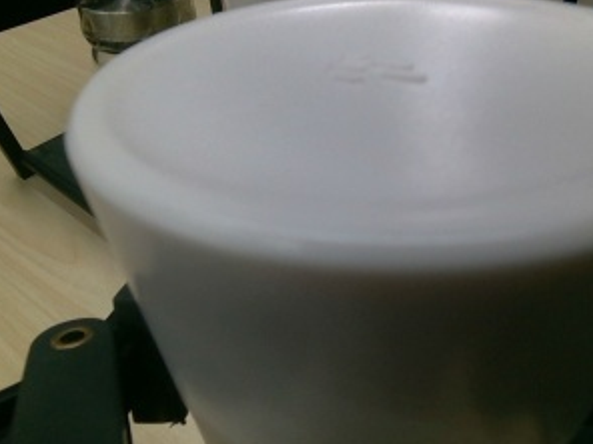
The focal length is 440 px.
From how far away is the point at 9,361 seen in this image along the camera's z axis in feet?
0.670

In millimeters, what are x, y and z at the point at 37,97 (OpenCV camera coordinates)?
(-229, -111, 392)

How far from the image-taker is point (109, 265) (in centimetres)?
24.5

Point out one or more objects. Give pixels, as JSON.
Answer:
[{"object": "white lid", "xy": [391, 111]}]

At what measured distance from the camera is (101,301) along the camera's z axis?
8.94 inches

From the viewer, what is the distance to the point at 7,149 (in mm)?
300

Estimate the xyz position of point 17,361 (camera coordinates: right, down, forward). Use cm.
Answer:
(-12.8, 6.4, 20.4)

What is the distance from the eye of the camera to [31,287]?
23.3 centimetres

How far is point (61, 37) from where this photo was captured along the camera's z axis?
48.5 centimetres

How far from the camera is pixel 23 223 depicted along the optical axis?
268 millimetres

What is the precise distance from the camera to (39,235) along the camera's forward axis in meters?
0.260
